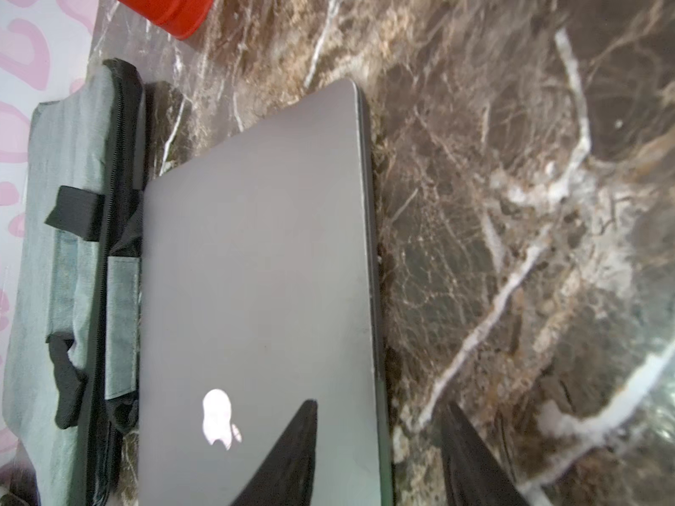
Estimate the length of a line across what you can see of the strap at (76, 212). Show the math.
Real size ≈ 3.5 cm
Opposite edges: (71, 232), (83, 189)
Size in pixels = √((83 - 71)² + (232 - 189)²) = 45 px
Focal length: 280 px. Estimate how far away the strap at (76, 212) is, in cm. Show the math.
Depth = focal length · real size / size in pixels = 280 · 3.5 / 45 = 21.8 cm
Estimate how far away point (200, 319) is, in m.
0.18
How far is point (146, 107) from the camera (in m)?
0.27
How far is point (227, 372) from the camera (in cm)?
16.4
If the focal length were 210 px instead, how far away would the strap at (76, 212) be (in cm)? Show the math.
Depth = focal length · real size / size in pixels = 210 · 3.5 / 45 = 16.3 cm
